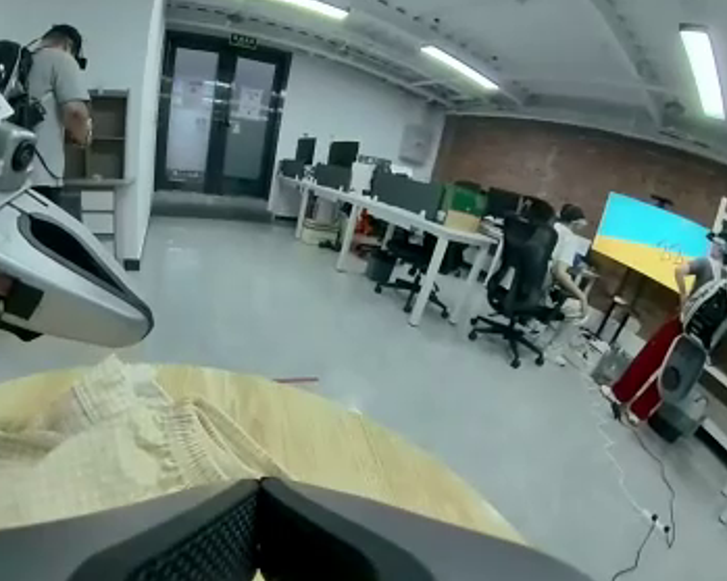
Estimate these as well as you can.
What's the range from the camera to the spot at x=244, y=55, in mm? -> 3956
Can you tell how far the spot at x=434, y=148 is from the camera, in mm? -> 6093
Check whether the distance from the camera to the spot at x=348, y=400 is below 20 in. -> no
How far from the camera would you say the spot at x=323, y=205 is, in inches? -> 162.7
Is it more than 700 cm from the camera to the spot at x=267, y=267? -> no
